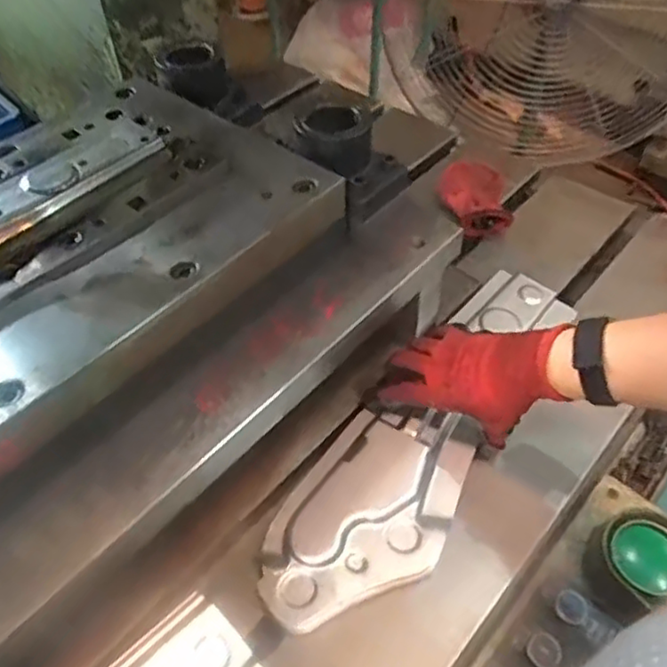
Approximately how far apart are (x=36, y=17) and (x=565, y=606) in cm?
113.8

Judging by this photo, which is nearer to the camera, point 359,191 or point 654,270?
point 359,191

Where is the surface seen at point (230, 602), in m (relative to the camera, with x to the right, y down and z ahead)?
(-0.086, 0.225, 0.559)

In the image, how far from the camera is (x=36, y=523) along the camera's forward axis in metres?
0.458

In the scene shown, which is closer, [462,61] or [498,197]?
[498,197]

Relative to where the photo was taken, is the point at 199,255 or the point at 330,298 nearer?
the point at 199,255

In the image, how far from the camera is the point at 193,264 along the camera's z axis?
1.655 ft

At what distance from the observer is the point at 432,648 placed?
0.541m

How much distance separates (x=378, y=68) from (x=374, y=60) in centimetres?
4.7

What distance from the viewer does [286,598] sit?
540 mm

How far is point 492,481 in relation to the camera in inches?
24.87

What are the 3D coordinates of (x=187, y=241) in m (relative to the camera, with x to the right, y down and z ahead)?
(-0.113, -0.071, 0.518)

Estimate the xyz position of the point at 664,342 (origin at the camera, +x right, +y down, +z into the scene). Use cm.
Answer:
(22.0, 0.6, 44.6)

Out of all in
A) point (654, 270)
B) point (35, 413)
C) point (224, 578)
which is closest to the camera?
point (35, 413)

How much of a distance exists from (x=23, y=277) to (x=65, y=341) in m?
0.072

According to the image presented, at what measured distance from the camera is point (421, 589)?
1.813 feet

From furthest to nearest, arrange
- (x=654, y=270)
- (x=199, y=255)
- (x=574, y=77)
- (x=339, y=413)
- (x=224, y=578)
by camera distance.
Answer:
1. (x=574, y=77)
2. (x=654, y=270)
3. (x=339, y=413)
4. (x=224, y=578)
5. (x=199, y=255)

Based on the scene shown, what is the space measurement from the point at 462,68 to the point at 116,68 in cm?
190.1

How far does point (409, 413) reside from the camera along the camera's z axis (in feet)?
2.048

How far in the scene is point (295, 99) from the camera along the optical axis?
1.112m

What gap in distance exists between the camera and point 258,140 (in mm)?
605

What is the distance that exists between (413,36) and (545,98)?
22.51 inches

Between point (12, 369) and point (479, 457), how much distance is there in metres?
0.418
